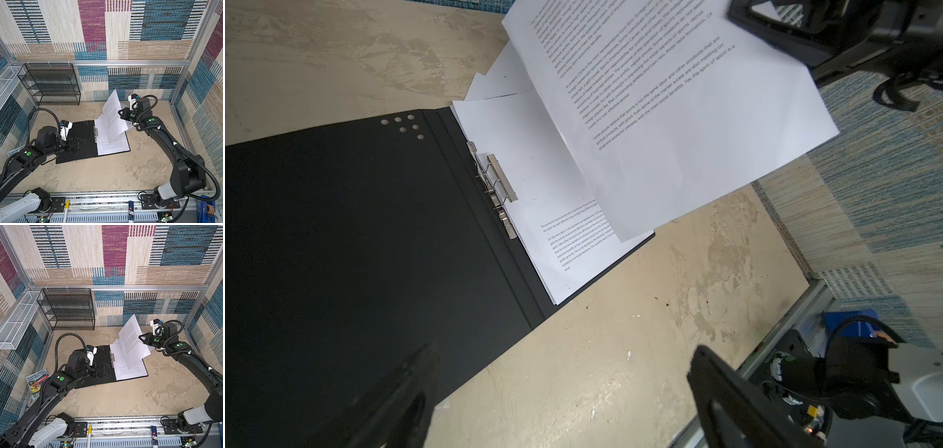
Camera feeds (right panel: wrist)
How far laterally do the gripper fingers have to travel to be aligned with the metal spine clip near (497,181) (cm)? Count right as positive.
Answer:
-9.6
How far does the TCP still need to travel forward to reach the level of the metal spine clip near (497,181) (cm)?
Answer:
26.0
